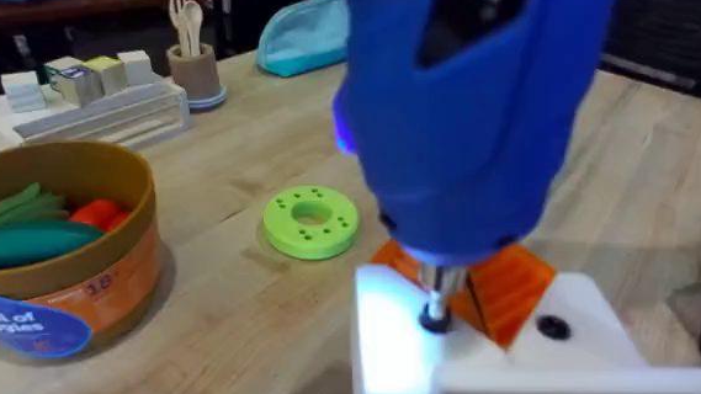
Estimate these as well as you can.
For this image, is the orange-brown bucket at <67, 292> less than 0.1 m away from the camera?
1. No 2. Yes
1.
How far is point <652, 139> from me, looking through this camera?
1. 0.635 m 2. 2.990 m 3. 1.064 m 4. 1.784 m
1.
